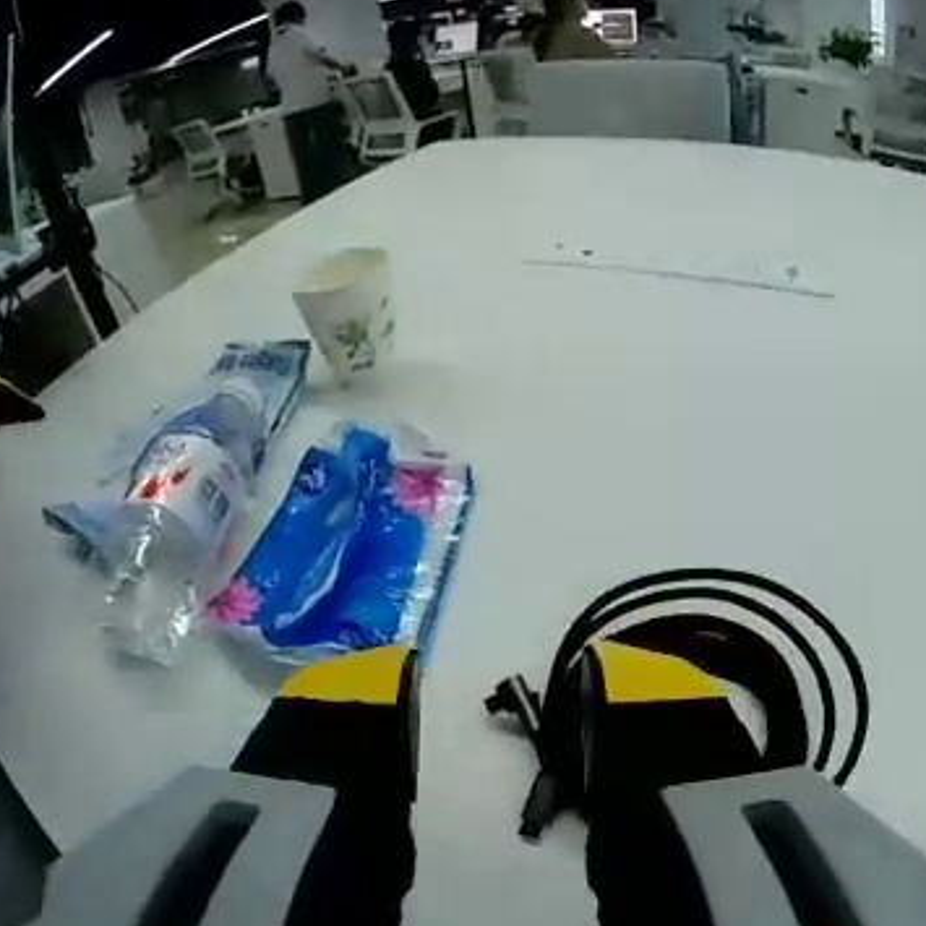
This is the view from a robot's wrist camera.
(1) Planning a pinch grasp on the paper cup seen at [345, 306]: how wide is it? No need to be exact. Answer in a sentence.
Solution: A grasp on the paper cup seen at [345, 306] requires a jaw opening of about 6 cm.
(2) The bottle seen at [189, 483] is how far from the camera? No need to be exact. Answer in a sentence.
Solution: The bottle seen at [189, 483] has a depth from the camera of 24 cm.
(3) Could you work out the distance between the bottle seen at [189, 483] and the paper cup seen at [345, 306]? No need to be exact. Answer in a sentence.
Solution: The segment joining the bottle seen at [189, 483] and the paper cup seen at [345, 306] has a length of 15 cm.
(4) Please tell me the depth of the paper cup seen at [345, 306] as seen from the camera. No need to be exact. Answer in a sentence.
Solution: The camera is separated from the paper cup seen at [345, 306] by 34 cm.
